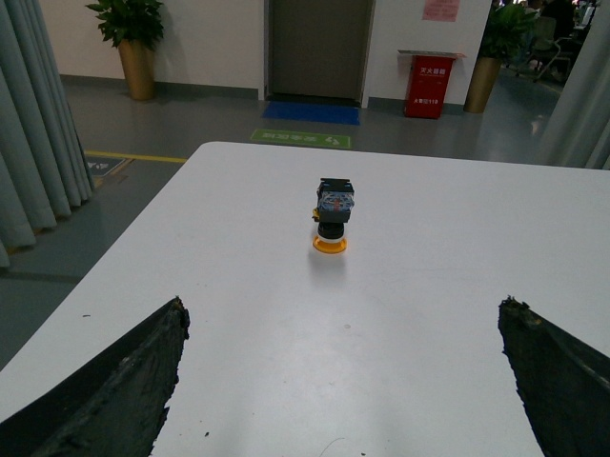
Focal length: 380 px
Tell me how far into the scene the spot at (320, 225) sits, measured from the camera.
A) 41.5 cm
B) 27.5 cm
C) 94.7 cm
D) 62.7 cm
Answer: A
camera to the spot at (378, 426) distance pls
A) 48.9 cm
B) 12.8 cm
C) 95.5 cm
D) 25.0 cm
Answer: D
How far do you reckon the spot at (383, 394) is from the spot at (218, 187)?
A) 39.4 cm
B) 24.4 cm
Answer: A
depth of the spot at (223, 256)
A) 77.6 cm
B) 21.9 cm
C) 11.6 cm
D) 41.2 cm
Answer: D
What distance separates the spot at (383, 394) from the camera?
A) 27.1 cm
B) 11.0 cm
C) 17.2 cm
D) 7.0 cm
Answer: A
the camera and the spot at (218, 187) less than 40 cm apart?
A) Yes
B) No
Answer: B
